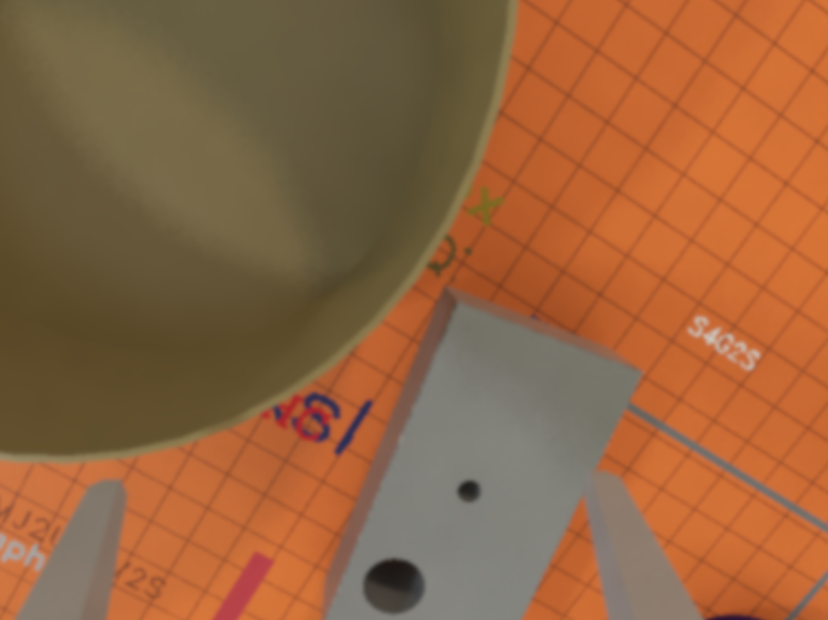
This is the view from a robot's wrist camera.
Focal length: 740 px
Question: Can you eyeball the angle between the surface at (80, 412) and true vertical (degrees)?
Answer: 1 deg

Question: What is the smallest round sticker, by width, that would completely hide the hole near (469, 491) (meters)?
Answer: 0.006 m

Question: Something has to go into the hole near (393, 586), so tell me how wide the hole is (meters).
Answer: 0.017 m

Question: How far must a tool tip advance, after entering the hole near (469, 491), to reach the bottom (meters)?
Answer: 0.011 m

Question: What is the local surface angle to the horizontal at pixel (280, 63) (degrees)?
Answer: 0 deg

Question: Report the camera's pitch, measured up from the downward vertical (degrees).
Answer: 11 deg

